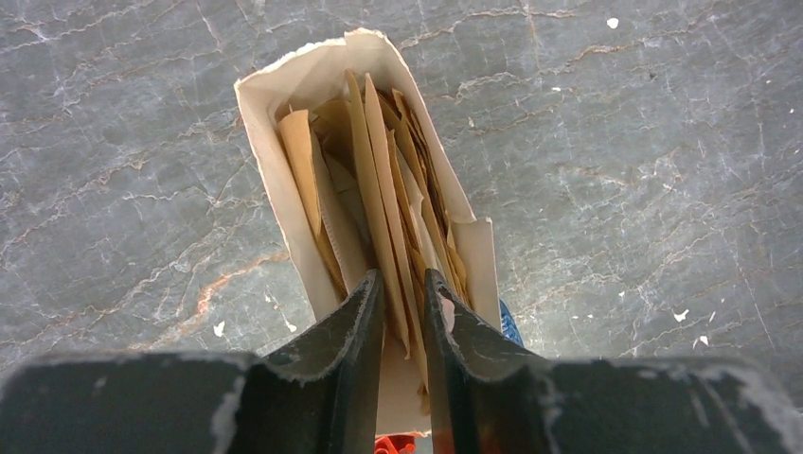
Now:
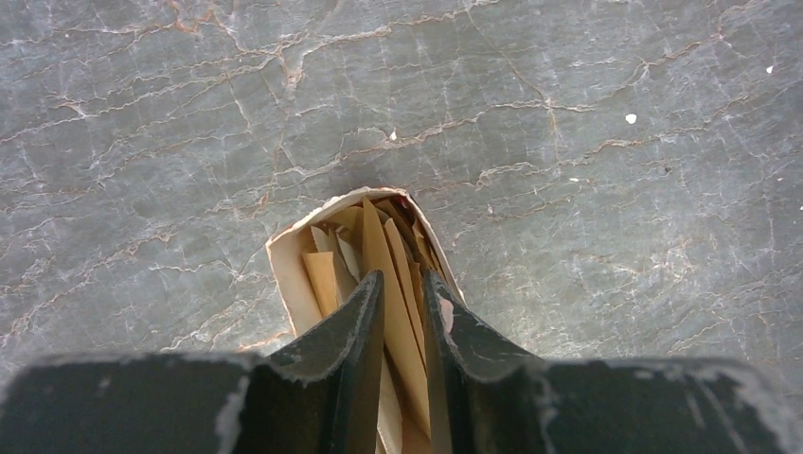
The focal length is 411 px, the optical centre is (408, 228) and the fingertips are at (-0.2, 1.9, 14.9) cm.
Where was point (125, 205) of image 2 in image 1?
[94, 133]
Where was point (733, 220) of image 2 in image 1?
[721, 126]
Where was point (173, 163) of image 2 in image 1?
[142, 86]
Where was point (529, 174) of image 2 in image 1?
[510, 85]
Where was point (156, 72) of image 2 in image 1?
out of view
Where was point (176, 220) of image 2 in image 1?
[148, 146]
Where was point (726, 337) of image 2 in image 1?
[718, 248]
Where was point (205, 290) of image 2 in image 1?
[182, 219]
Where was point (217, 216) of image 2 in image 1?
[190, 140]
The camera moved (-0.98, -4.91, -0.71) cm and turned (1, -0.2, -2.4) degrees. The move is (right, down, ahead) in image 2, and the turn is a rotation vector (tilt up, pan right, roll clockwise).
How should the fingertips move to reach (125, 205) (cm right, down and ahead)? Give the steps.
Match in image 1: (94, 133)
Lens distortion: small
Corrected for the turn = (94, 133) rotated by (-1, 0.2, 2.4) degrees = (102, 128)
Shift in y = 128 − 205 = -77 px
Pixels from centre = 128 − 228 = -100 px
Depth = (focal length × move down − pixels from centre × move ahead) / shift = (411 × (-4.91) − (-100) × (-0.71)) / (-77) = (-2018.01 − 71) / (-77) = -2089.01 / (-77) = 27.1 cm
Right of the camera ≈ -18.9 cm
Down from the camera ≈ -1.5 cm
From the fingertips = (right, down, depth) − fingertips = (-18.9, -1.5, 27.1) − (-0.2, 1.9, 14.9) = (-18.7, -3.4, 12.2) cm
Between the fingers? no
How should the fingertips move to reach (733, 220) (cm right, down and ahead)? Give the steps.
Match in image 1: (721, 126)
Lens distortion: small
Corrected for the turn = (721, 126) rotated by (-1, 0.2, 2.4) degrees = (726, 147)
Shift in y = 147 − 220 = -73 px
Pixels from centre = 147 − 228 = -81 px
Depth = (focal length × move down − pixels from centre × move ahead) / shift = (411 × (-4.91) − (-81) × (-0.71)) / (-73) = (-2018.01 − 57.51) / (-73) = -2075.52 / (-73) = 28.4 cm
Right of the camera ≈ 22.8 cm
Down from the camera ≈ -0.5 cm
From the fingertips = (right, down, depth) − fingertips = (22.8, -0.5, 28.4) − (-0.2, 1.9, 14.9) = (23.0, -2.4, 13.5) cm
Between the fingers? no
